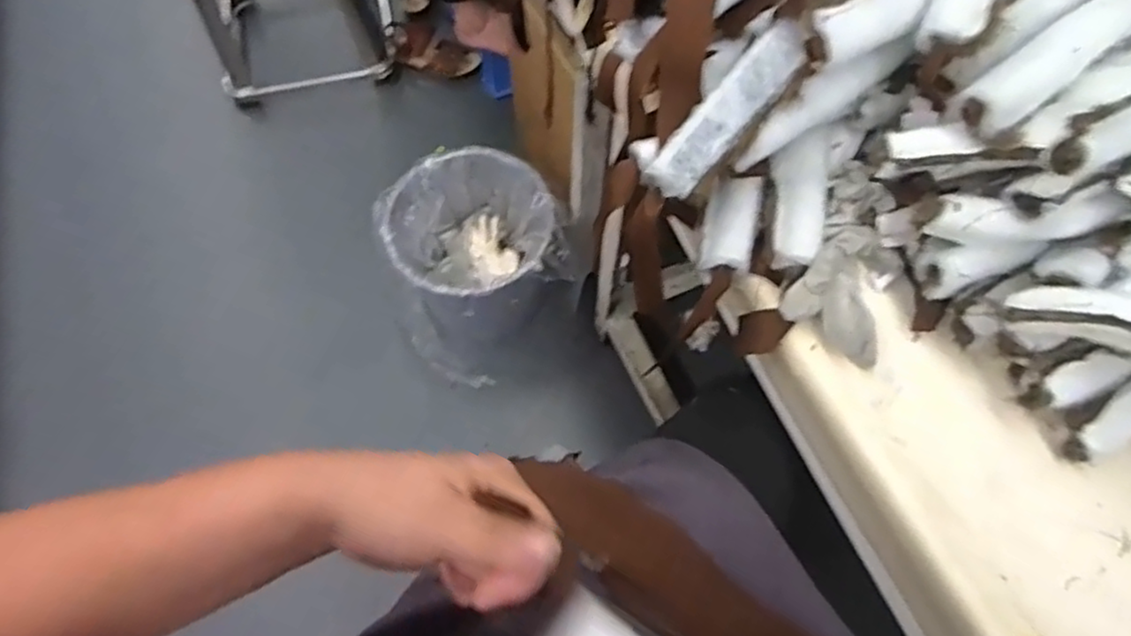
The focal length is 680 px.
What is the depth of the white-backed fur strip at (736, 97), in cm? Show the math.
Edge pixels: (801, 26), (658, 190)
Real size ≈ 14.1 cm
Apparent size = √((801 − 658)² + (190 − 26)²) = 218 px
Depth = focal length × real size ÷ apparent size = 680 × 14.1 ÷ 218 = 44.0 cm
